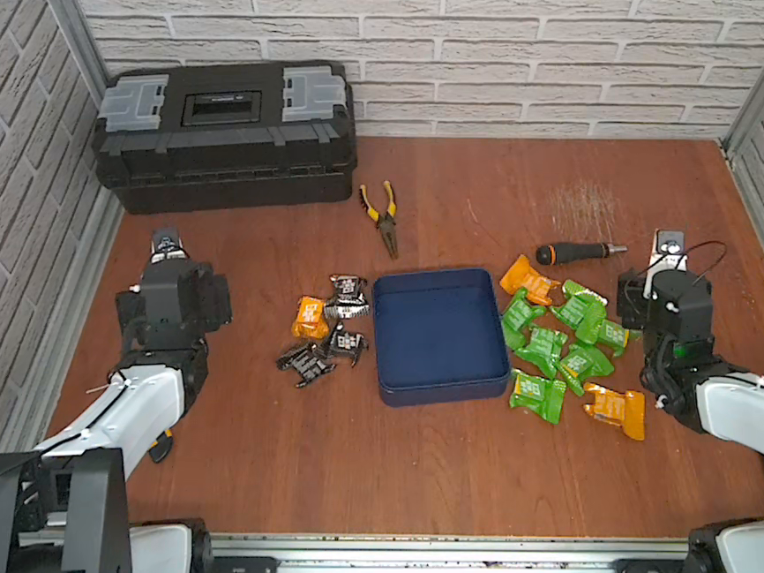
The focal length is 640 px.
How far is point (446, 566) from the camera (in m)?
0.786
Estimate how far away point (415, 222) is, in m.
1.110
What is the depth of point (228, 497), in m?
0.828
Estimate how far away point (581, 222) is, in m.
1.112
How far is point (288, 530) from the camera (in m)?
0.806
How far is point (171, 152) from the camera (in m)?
0.993
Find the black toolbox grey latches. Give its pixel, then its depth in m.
(241, 133), 0.999 m
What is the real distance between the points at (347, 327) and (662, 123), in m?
0.739
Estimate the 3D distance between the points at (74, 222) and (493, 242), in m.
0.717
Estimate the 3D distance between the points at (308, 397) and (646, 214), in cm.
65.6
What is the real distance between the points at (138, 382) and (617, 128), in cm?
99.7
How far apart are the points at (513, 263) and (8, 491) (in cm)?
75.9
